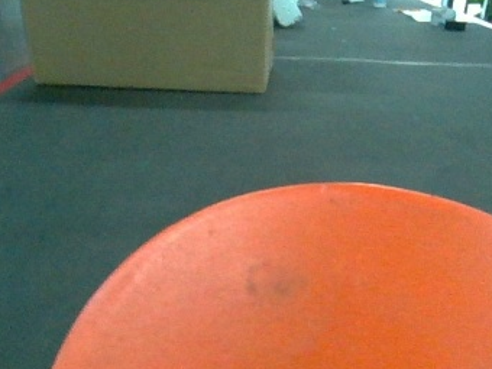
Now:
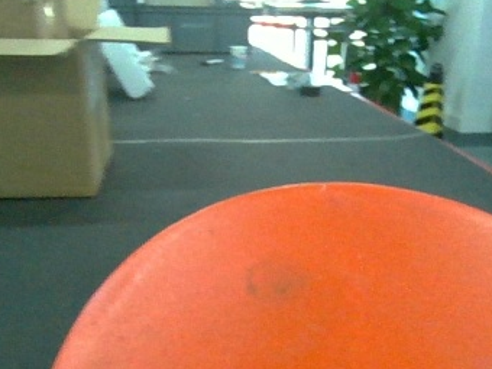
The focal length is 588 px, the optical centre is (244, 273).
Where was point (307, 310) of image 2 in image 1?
moved
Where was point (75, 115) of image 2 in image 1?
[257, 17]
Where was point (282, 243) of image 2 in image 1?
moved
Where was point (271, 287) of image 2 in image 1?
moved
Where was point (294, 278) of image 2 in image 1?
moved
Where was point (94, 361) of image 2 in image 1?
on the gripper
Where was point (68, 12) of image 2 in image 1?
out of view
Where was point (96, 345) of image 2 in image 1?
on the gripper
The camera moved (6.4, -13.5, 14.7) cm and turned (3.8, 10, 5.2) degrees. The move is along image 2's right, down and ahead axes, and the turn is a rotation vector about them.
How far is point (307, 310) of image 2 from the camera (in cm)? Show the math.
Same point in image 1: it moved, so can't triangulate
Depth ≈ 7.2 cm
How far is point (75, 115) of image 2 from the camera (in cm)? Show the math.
Same point in image 1: (257, 17)
Lens distortion: small
With the camera's turn undone = (257, 17) rotated by (-3.8, -10, -5.2) degrees = (133, 63)
Disparity in x = 133 − 75 = 58 px
Pixels from centre = 133 − 244 = -111 px
Depth = (focal length × move right − pixels from centre × move ahead) ÷ disparity = (588 × 6.4 − (-111) × 14.7) ÷ 58 = (3763.2 − (-1631.7)) ÷ 58 = 5394.9 ÷ 58 = 93.0 cm
